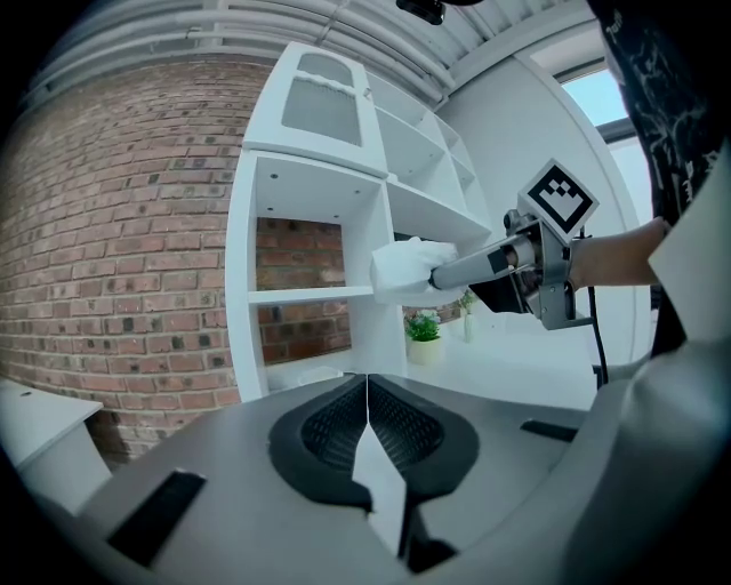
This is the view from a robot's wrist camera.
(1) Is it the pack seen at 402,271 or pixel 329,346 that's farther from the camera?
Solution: pixel 329,346
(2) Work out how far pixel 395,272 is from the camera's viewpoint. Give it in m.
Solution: 0.179
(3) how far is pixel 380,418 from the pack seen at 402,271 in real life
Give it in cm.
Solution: 13.5
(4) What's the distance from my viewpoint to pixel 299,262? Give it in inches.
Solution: 21.5
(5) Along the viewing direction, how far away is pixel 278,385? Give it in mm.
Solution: 400
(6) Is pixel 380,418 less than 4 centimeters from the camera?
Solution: no
